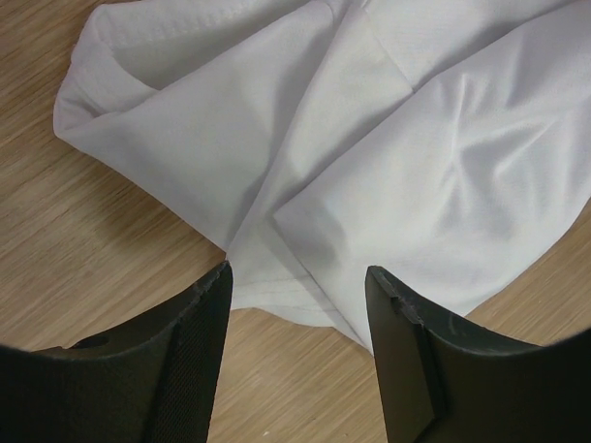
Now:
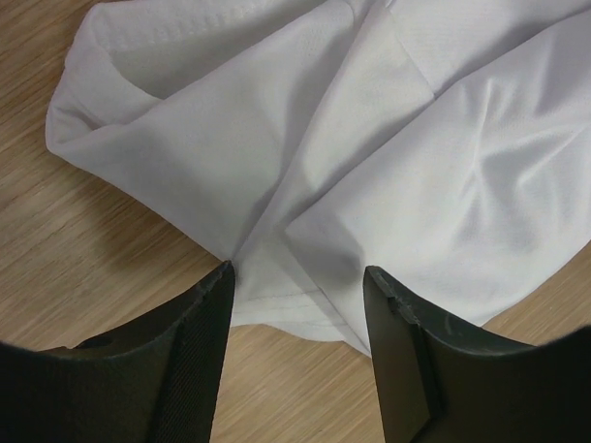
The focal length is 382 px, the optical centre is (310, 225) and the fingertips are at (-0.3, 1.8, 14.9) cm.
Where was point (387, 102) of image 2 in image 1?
[367, 95]
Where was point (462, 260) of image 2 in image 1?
[445, 246]
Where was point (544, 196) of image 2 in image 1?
[521, 185]
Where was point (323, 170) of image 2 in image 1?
[308, 159]
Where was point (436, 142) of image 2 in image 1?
[414, 132]
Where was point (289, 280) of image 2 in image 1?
[279, 265]
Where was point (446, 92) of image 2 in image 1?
[423, 87]
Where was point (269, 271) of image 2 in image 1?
[260, 256]
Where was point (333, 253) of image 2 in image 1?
[320, 239]
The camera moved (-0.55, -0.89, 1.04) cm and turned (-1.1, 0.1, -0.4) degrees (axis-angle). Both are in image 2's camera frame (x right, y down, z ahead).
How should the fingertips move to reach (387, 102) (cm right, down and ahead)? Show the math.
Same point in image 1: (367, 95)
Lens distortion: small
Without the rotation = (367, 95) rotated by (1.1, -0.1, 0.4) degrees = (368, 87)
Shift in x = 368 − 387 = -19 px
Pixels from centre = 368 − 310 = 58 px
Depth = (focal length × move right − pixels from centre × move ahead) ÷ shift = (382 × (-0.55) − 58 × 1.04) ÷ (-19) = (-210.1 − 60.32) ÷ (-19) = -270.42 ÷ (-19) = 14.2 cm
Right of the camera = (x − centre x) × depth ÷ focal length = (387 − 310) × 14.2 ÷ 382 = 2.9 cm
Down from the camera = (y − centre y) × depth ÷ focal length = (102 − 225) × 14.2 ÷ 382 = -4.6 cm
From the fingertips = (right, down, depth) − fingertips = (2.9, -4.6, 14.2) − (-0.3, 1.8, 14.9) = (3.2, -6.4, -0.7) cm
Would closing now pinch that exact spot? no
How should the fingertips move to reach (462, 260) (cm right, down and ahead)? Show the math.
Same point in image 1: (445, 246)
Lens distortion: small
Without the rotation = (445, 246) rotated by (1.1, -0.1, 0.4) degrees = (444, 240)
Shift in y = 240 − 260 = -20 px
Pixels from centre = 240 − 225 = 15 px
Depth = (focal length × move down − pixels from centre × move ahead) ÷ shift = (382 × (-0.89) − 15 × 1.04) ÷ (-20) = (-339.98 − 15.6) ÷ (-20) = -355.58 ÷ (-20) = 17.8 cm
Right of the camera = (x − centre x) × depth ÷ focal length = (462 − 310) × 17.8 ÷ 382 = 7.1 cm
Down from the camera = (y − centre y) × depth ÷ focal length = (260 − 225) × 17.8 ÷ 382 = 1.6 cm
From the fingertips = (right, down, depth) − fingertips = (7.1, 1.6, 17.8) − (-0.3, 1.8, 14.9) = (7.4, -0.2, 2.9) cm
Would closing now pinch that exact spot? no
